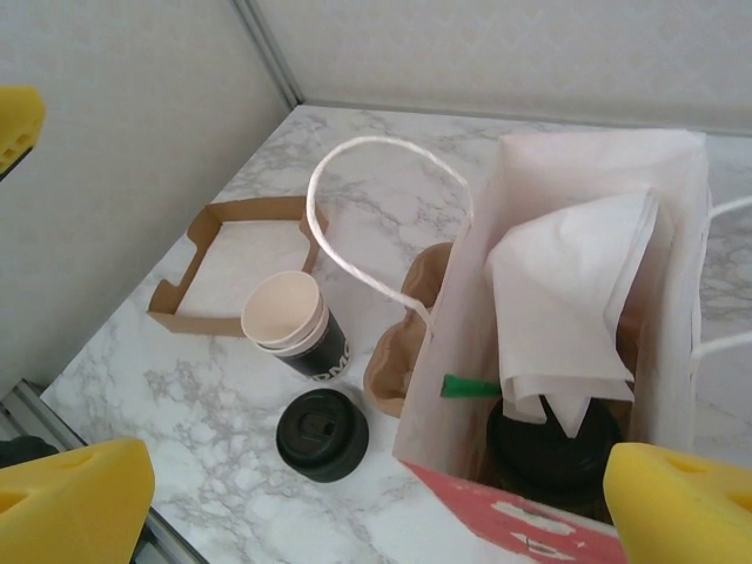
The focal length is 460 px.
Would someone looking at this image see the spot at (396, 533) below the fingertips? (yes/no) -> yes
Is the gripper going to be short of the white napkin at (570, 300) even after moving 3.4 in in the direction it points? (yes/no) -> yes
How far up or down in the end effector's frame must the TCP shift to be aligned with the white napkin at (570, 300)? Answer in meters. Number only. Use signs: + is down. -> 0.060
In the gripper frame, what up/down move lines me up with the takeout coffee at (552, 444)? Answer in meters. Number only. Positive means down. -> 0.147
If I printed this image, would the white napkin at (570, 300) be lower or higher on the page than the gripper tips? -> higher
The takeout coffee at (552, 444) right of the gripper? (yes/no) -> yes
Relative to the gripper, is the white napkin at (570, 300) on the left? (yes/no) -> no
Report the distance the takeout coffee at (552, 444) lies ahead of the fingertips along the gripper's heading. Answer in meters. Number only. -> 0.160
